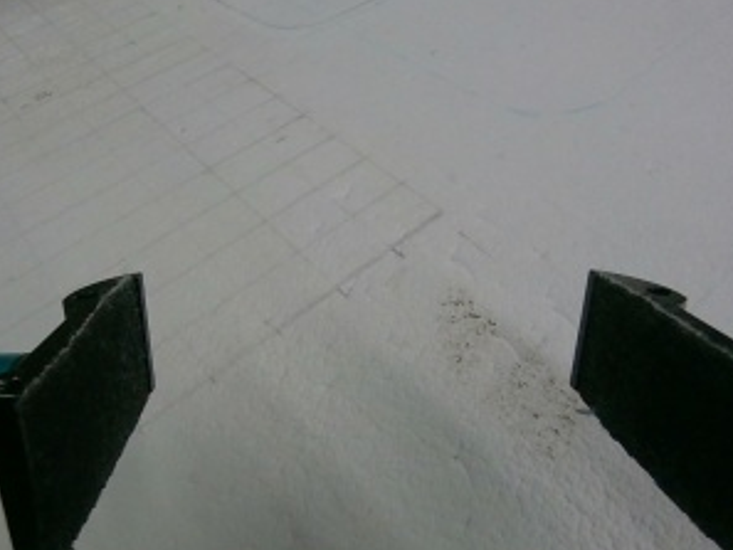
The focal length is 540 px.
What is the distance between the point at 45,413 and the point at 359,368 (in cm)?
9.8

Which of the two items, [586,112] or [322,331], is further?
[586,112]

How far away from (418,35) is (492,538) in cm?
22.3

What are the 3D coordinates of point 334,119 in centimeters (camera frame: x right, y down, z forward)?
(-1.4, -6.5, 22.4)

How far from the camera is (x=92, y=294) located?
83mm

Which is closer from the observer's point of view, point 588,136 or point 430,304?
point 430,304

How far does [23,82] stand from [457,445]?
26.6 cm

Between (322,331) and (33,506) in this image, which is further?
(322,331)

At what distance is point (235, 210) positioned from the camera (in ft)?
0.634

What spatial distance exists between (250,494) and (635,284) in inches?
3.86

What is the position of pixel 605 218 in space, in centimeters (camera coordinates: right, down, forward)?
(7.8, -1.9, 18.8)

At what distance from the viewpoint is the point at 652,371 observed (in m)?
0.084

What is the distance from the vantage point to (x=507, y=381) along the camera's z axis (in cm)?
15.1

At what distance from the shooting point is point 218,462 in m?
0.136

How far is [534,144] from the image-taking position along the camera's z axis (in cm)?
21.1

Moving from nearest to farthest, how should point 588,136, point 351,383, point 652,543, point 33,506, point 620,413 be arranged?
point 33,506
point 620,413
point 652,543
point 351,383
point 588,136

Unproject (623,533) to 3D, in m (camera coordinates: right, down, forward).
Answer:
(0.057, 0.059, 0.127)

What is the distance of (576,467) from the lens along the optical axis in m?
0.136

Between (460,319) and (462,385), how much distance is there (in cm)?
2.2

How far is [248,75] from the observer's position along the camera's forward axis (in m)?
0.248

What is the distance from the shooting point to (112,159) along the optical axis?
213 mm

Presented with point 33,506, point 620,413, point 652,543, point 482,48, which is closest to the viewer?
point 33,506

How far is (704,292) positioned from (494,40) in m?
0.151
